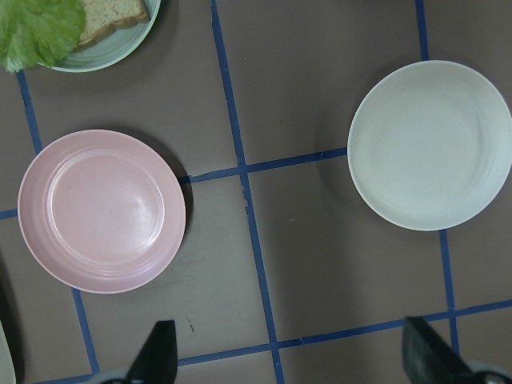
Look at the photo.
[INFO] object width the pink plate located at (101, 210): 0.20 meters
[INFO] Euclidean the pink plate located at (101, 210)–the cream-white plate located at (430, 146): 0.42 meters
